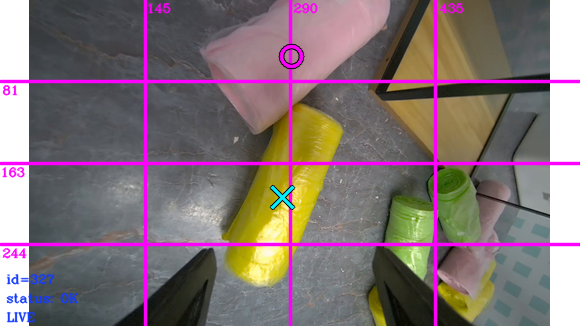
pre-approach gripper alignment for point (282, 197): 0.7 centimetres left, then 0.4 centimetres up
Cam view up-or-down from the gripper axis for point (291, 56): Up
